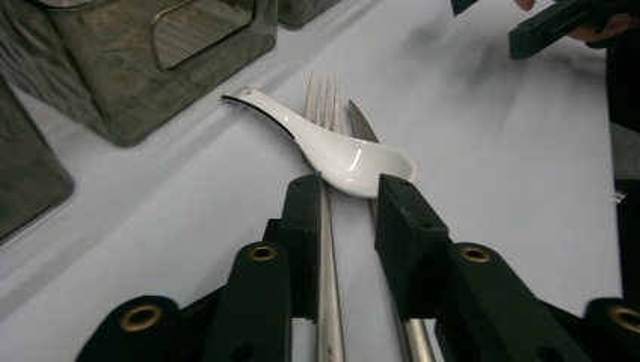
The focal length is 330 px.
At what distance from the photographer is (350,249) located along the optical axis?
16.3 cm

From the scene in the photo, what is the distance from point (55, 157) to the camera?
148mm

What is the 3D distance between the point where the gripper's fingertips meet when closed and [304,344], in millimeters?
65

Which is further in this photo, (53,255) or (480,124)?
(480,124)

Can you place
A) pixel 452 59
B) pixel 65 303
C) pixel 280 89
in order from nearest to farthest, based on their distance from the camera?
pixel 65 303
pixel 280 89
pixel 452 59

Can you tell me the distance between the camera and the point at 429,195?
19.1cm

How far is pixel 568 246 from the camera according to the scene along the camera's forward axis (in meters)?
0.18

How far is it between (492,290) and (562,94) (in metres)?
0.30

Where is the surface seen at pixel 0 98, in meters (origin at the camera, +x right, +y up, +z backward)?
(-0.115, 0.030, -0.118)

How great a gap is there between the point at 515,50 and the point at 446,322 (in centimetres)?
20.3

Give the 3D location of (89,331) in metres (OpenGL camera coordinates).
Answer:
(-0.090, -0.058, -0.127)

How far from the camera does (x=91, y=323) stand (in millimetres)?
128

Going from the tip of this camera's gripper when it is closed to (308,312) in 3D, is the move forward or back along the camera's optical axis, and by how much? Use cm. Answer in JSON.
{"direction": "back", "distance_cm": 3.3}

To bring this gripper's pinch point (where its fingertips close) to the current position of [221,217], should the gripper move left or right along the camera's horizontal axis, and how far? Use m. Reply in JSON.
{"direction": "left", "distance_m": 0.059}

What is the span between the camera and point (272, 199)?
0.574 feet

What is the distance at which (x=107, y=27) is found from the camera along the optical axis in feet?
0.46

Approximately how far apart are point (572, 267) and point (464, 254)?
14.9cm

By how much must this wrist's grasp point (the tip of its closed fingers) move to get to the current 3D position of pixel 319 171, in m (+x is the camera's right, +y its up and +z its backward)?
(-0.010, 0.013, -0.063)

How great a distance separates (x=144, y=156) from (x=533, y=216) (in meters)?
0.23

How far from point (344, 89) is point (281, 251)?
0.19 meters

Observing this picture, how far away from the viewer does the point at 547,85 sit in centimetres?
28.5

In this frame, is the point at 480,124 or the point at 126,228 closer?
the point at 126,228

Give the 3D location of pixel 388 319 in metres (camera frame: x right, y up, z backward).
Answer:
(0.030, -0.061, -0.144)

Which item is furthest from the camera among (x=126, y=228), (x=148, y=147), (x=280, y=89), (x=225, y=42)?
(x=280, y=89)

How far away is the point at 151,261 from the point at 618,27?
0.35 meters

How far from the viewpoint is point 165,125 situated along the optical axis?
0.646ft
